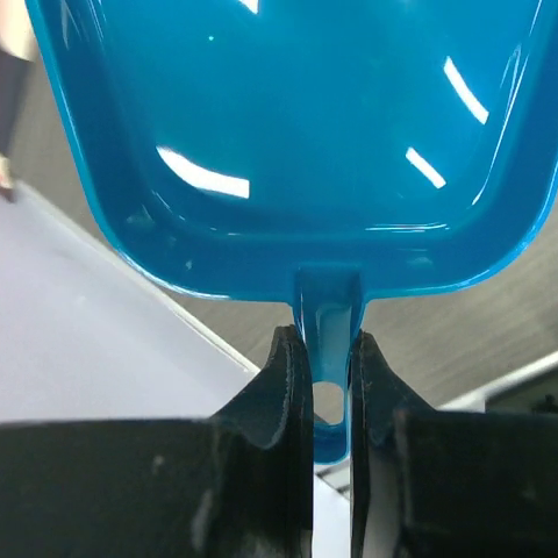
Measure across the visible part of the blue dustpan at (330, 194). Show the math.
Real span ≈ 11.5 cm
Edges: (86, 194), (555, 194)
Apparent span = 555 − 86 = 469 px
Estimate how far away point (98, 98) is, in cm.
10.9
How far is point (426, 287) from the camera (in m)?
0.124
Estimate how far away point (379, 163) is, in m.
0.129
